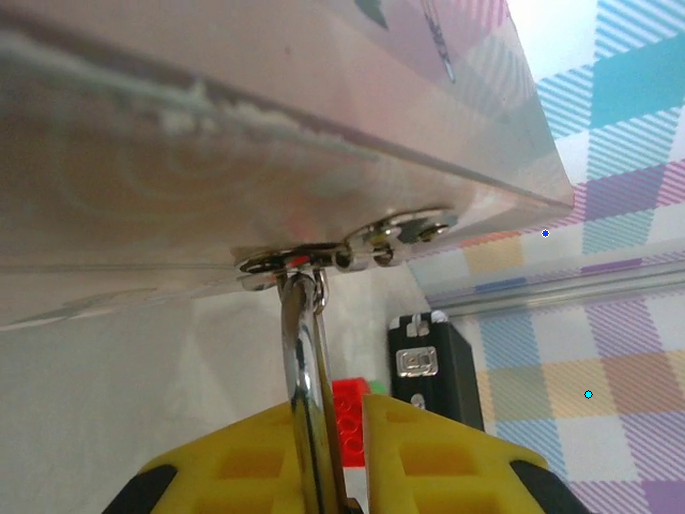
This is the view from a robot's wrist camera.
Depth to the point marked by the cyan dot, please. 25.6 inches.
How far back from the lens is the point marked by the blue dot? 24.8 inches.
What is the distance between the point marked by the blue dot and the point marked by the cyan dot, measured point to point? 10.3 inches.
